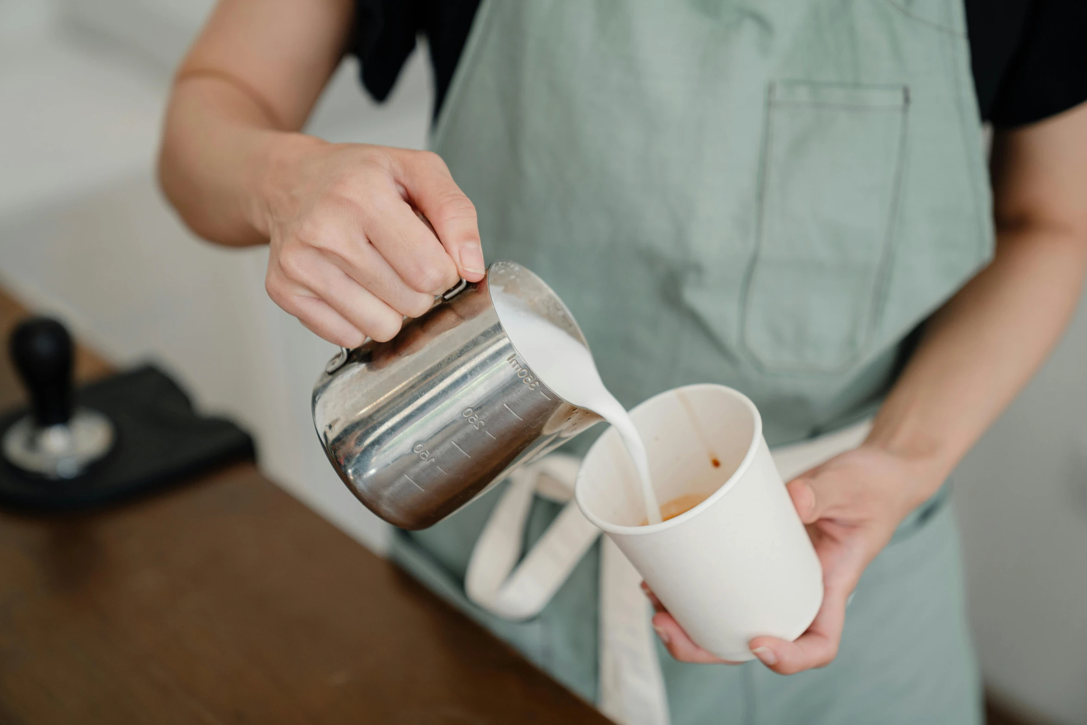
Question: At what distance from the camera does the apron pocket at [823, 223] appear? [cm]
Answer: 64.5

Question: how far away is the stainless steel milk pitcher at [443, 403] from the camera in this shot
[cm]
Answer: 49.2

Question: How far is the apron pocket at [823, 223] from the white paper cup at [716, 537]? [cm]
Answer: 21.6

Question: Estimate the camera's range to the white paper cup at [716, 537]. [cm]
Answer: 48.9

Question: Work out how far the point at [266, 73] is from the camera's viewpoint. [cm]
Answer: 66.9

